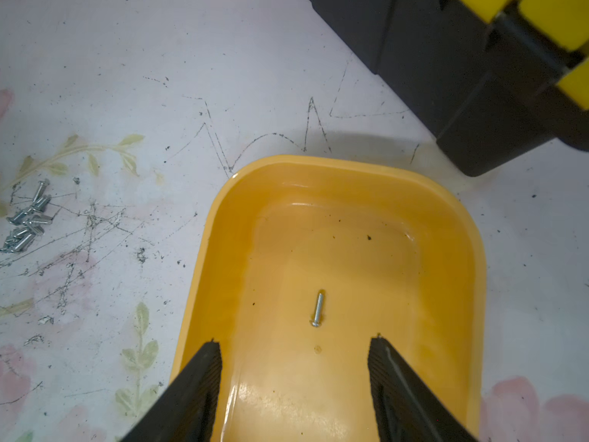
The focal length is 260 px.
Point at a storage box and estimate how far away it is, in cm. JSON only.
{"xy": [346, 238], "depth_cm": 21.3}
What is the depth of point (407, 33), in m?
0.167
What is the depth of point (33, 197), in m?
0.274
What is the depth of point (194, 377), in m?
0.077
